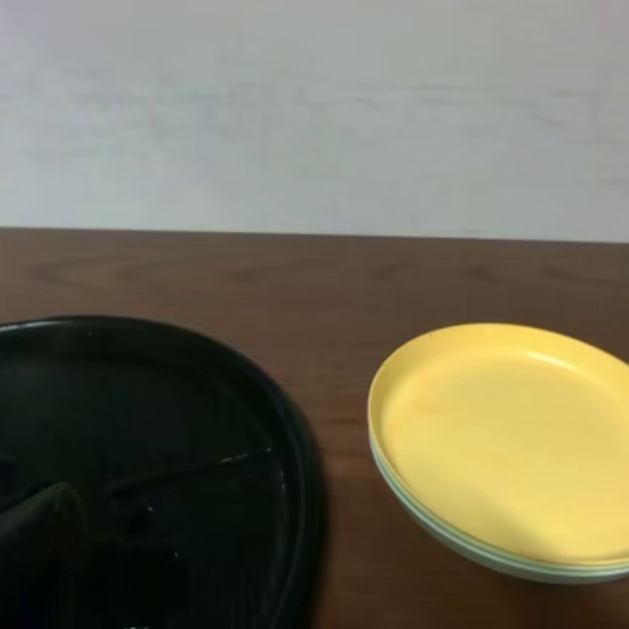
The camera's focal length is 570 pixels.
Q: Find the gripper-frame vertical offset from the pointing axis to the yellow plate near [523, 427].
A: 13.7 cm down
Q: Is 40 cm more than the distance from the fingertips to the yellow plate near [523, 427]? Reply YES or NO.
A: YES
